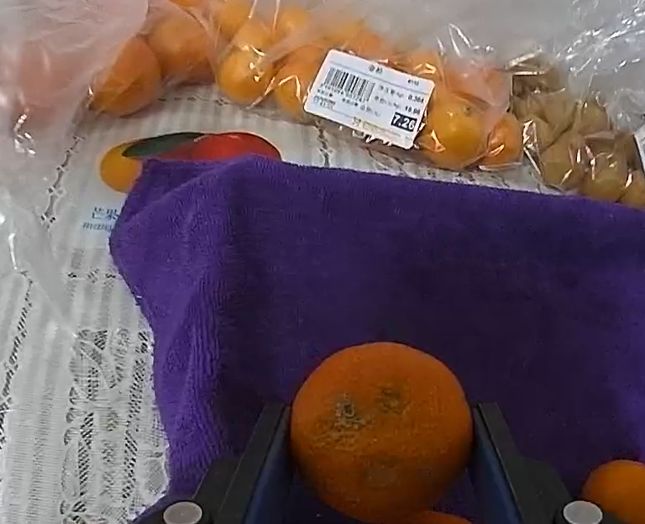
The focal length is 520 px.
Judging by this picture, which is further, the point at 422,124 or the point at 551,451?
the point at 422,124

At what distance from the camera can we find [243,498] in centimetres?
8.2

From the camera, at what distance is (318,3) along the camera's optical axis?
0.810 feet

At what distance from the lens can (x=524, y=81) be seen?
0.895 ft

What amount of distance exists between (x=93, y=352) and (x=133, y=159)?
0.093 m

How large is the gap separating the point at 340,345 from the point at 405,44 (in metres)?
0.167

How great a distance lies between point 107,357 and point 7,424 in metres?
0.043

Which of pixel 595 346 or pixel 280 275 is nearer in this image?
pixel 280 275

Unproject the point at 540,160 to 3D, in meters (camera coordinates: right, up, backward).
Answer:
(0.122, 0.059, -0.269)

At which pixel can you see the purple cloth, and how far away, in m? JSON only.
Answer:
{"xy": [474, 274], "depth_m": 0.208}

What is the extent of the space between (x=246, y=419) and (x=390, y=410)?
1.99 inches

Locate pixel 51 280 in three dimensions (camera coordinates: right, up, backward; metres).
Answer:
(-0.104, -0.006, -0.178)

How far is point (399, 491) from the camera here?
0.321ft

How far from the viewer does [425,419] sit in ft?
0.333

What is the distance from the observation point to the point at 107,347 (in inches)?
6.59

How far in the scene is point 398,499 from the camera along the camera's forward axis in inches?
3.88

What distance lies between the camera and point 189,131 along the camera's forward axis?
0.244m

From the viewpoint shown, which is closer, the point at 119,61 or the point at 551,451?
the point at 551,451
